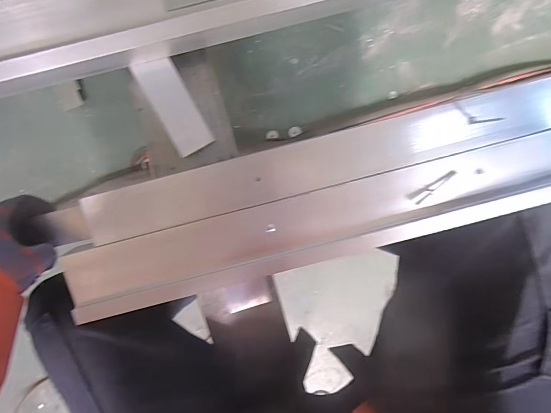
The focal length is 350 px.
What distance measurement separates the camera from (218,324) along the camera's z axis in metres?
0.444

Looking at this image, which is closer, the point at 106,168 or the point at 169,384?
the point at 169,384

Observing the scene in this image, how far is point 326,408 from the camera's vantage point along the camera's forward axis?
455 millimetres

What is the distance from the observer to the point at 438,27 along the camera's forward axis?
0.935 m

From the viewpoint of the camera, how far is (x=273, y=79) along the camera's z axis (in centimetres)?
90.3

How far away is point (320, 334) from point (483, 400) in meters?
0.720

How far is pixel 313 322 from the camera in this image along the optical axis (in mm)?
1038

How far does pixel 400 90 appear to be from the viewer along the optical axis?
3.062 feet

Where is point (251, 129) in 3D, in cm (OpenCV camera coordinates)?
(-6.4, -19.8, 90.8)

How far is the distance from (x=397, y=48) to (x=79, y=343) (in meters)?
0.939

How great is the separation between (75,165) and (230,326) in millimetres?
707

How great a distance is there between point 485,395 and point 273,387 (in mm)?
232

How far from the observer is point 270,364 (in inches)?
18.12

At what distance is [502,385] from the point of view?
14.05 inches

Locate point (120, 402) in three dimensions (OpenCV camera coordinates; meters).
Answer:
(-0.165, 0.208, 0.364)

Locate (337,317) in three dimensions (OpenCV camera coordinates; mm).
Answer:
(176, 325, 1044)

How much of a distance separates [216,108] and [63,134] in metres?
0.686

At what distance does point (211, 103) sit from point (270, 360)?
331 millimetres

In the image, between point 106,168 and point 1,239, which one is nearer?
point 1,239

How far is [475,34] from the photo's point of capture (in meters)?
0.963

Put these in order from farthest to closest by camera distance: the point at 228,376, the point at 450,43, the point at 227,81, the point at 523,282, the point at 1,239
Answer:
1. the point at 450,43
2. the point at 227,81
3. the point at 228,376
4. the point at 523,282
5. the point at 1,239

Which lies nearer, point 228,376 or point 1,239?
point 1,239

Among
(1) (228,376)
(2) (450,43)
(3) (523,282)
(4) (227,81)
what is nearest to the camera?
(3) (523,282)
